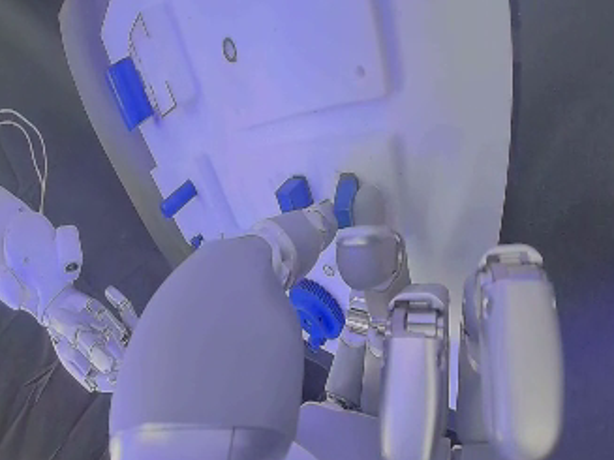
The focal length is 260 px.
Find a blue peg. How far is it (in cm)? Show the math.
Position in the image: (295, 194)
Opposite edges: (276, 196), (311, 189)
Apparent size = √((311 - 276)² + (196 - 189)²) = 36 px
Physical size ≈ 2.1 cm
Depth = focal length · physical size / apparent size = 260 · 2.1 / 36 = 15.2 cm
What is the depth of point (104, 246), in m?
0.82
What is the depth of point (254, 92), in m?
0.14
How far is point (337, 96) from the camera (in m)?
0.11
